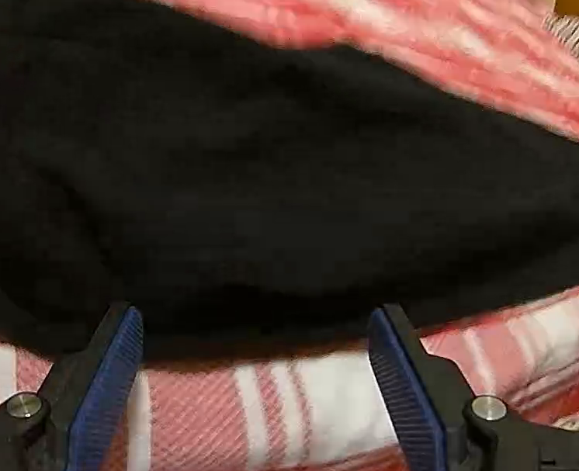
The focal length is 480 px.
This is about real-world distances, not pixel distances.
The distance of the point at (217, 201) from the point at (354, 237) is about 5.8 cm.
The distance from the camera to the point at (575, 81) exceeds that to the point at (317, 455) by 53.9 cm.
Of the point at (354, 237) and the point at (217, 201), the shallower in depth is the point at (217, 201).
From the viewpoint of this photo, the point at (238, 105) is 18.6 cm away.
